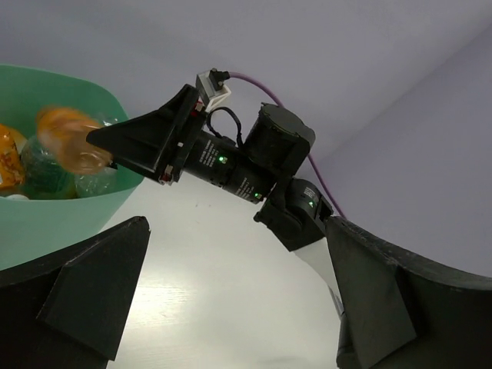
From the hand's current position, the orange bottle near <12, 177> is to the left.
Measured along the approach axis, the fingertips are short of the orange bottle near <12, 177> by 17 centimetres.
